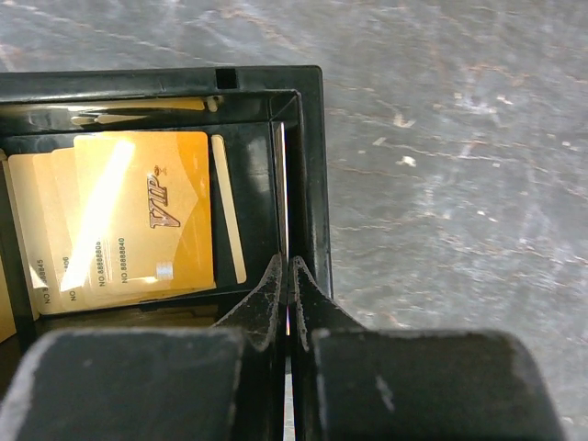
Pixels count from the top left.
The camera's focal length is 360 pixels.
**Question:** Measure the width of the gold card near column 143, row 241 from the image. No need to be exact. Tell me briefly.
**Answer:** Maybe 60 mm.

